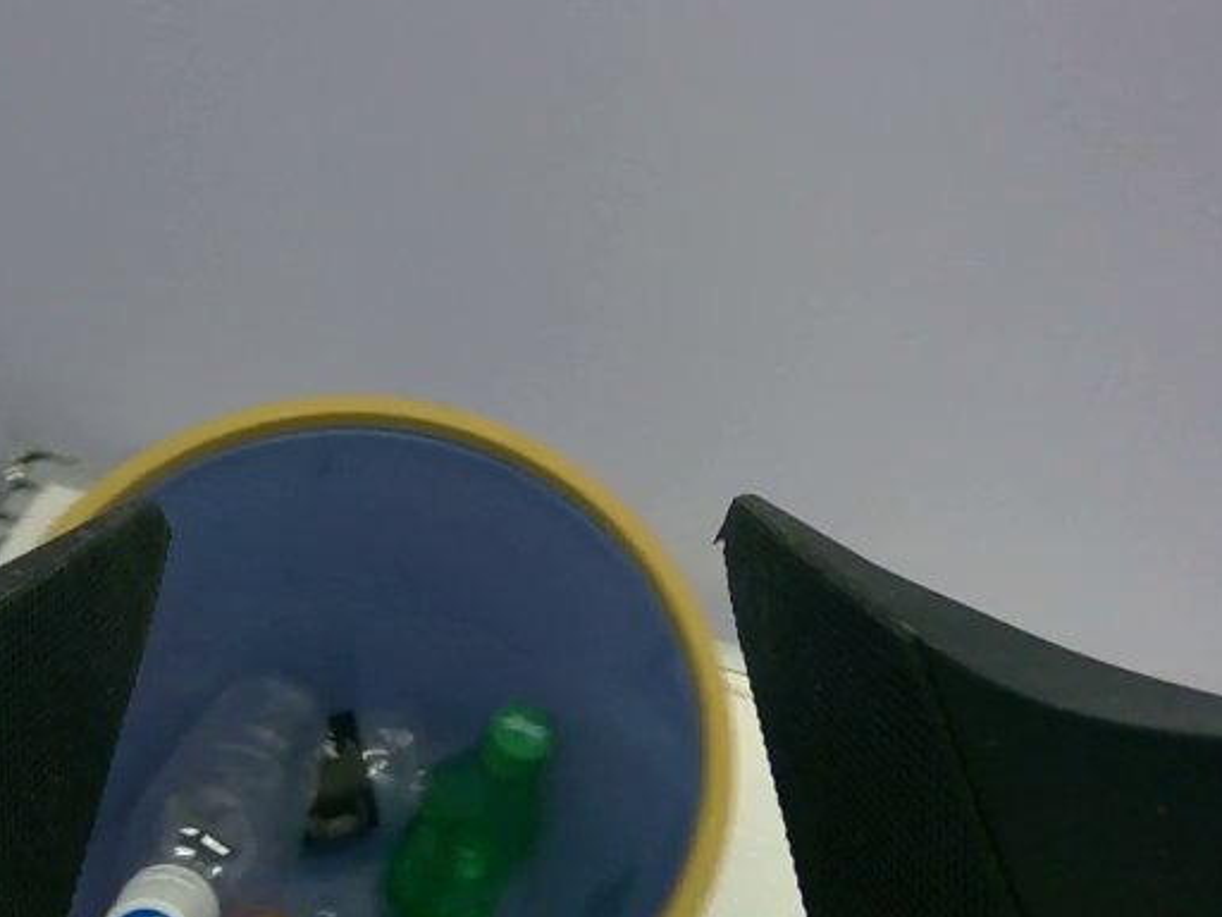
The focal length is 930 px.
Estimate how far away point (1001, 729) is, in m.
0.074
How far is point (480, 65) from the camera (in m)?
0.423
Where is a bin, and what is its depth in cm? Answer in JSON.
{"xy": [392, 555], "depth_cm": 43.1}
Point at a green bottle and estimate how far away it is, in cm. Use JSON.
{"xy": [457, 856], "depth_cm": 42.8}
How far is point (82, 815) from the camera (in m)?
0.113
